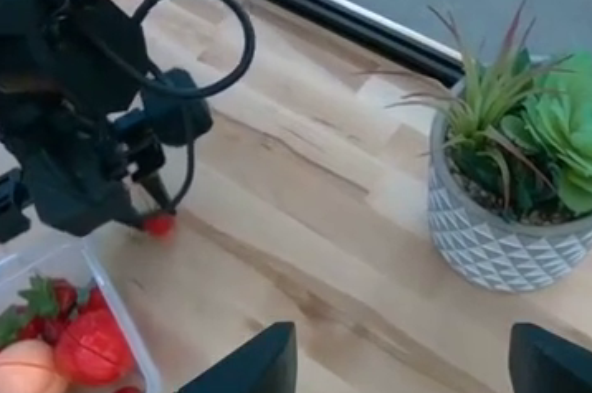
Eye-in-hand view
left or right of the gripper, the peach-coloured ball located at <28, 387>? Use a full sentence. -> For alignment with the peach-coloured ball located at <28, 387>, the direction of travel is left.
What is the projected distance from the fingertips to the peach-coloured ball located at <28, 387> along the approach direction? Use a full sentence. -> Only counting the approach direction, the peach-coloured ball located at <28, 387> is forward of the fingertip plane by 22.7 cm.
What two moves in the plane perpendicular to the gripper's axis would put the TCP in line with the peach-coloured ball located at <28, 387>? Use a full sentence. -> To line the gripper up with the peach-coloured ball located at <28, 387> in its own frame, it should move 25.1 cm left and 16.6 cm down.
